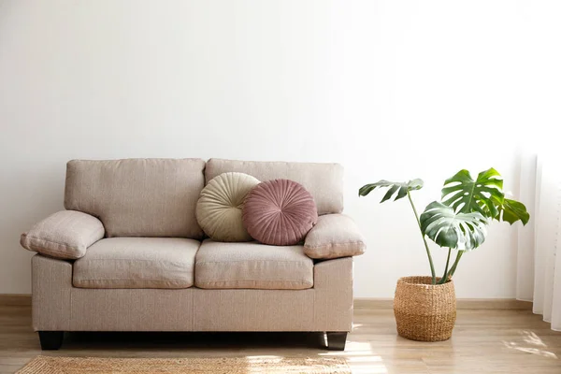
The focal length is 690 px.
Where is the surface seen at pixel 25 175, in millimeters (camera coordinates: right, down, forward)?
(-1589, -73, 4289)

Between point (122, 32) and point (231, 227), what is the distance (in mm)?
1486

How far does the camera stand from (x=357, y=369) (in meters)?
3.18

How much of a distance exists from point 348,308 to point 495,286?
1.40 metres

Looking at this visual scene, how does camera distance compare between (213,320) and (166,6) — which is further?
(166,6)

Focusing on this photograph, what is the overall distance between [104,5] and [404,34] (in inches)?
73.3

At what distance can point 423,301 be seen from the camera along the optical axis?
11.7 ft

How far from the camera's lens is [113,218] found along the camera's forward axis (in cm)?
387

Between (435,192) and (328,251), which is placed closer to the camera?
(328,251)

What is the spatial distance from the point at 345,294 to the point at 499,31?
6.60 ft

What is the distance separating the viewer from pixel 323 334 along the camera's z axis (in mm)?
3734

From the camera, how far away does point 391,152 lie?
430cm

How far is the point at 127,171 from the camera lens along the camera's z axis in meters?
3.94

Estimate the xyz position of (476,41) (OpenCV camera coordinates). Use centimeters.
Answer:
(121, -90, 425)

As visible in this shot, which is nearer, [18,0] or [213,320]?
[213,320]

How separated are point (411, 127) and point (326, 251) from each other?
1.31m

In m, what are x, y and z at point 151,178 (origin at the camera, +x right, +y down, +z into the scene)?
(-0.73, -0.05, 3.93)

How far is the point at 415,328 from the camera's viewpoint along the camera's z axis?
360 centimetres

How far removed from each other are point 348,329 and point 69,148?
210 cm

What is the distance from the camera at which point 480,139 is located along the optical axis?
14.1 feet

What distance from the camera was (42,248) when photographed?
131 inches
